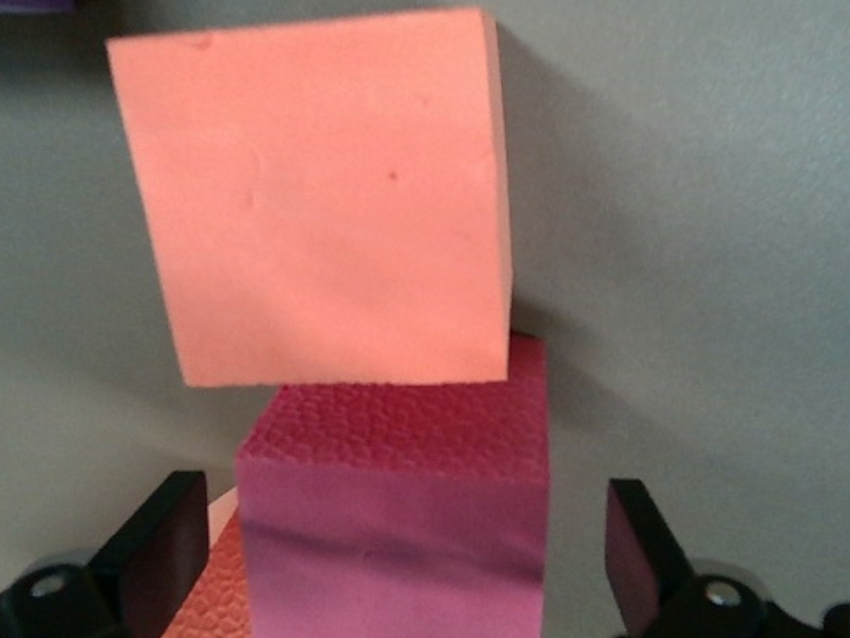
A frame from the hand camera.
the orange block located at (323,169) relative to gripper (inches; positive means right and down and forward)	+0, -3, -2
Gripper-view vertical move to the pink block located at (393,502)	up
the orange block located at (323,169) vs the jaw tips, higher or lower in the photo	higher
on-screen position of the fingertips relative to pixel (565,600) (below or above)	above
